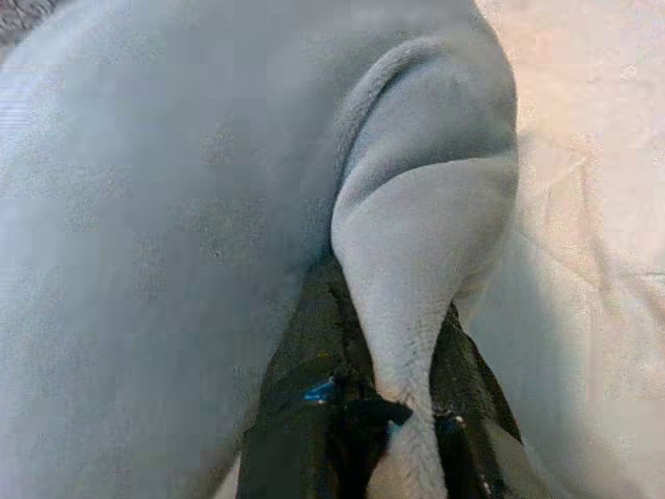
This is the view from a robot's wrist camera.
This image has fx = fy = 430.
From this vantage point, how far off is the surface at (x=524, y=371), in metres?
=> 0.293 metres
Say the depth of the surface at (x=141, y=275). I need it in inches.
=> 3.4 inches
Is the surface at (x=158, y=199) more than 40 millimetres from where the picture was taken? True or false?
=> True
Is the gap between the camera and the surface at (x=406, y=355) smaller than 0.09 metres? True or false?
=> True
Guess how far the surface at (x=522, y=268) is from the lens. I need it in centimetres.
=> 33.6 centimetres
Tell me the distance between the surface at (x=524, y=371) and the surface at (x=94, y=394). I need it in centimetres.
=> 28.3 centimetres
